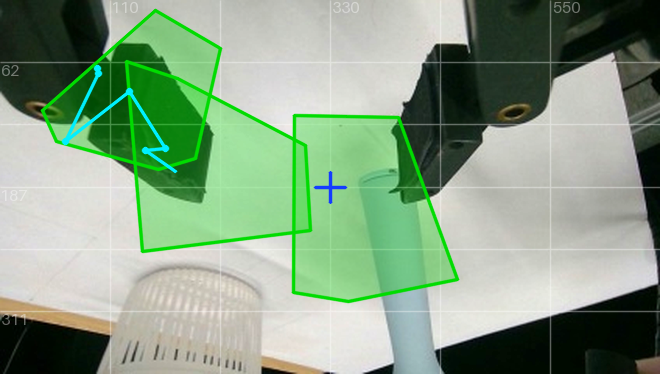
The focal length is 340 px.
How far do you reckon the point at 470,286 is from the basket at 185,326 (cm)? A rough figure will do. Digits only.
29
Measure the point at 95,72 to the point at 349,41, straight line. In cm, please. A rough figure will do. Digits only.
12
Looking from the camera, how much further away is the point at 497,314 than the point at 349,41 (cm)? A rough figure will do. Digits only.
28
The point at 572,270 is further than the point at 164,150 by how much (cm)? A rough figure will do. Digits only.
28
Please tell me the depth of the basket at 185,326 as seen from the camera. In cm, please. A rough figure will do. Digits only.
27
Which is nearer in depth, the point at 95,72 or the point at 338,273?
point at 95,72
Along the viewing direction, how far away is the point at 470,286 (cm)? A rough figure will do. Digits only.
38
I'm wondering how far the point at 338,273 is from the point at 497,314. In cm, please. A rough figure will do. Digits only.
25
